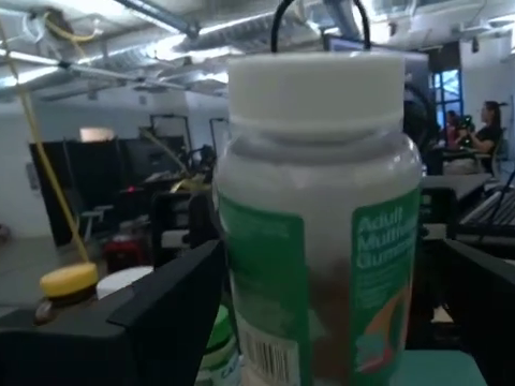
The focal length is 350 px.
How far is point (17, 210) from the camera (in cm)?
451.6
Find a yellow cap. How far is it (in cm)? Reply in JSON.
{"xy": [72, 278], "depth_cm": 32.8}
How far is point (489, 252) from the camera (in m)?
0.892
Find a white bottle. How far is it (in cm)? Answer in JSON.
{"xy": [317, 178], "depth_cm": 8.6}
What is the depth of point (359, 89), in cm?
8.6
